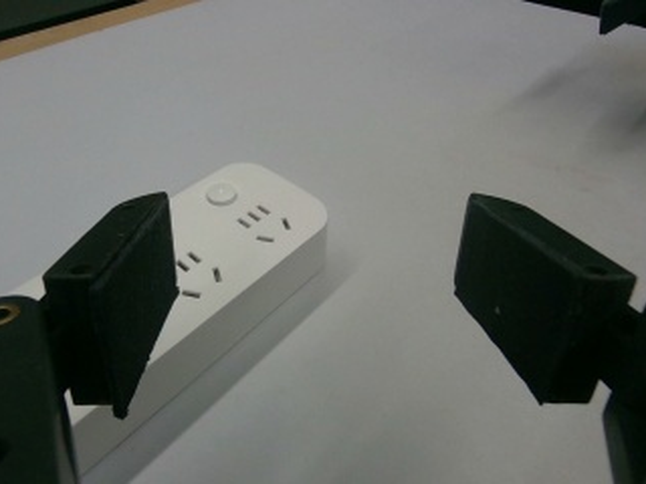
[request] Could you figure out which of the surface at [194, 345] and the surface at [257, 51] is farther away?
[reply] the surface at [257, 51]
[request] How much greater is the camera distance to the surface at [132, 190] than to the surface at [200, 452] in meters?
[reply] approx. 0.103 m
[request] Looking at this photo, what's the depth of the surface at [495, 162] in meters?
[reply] approx. 0.305 m
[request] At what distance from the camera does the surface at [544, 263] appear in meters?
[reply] approx. 0.084 m
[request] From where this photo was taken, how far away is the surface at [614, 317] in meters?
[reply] approx. 0.079 m
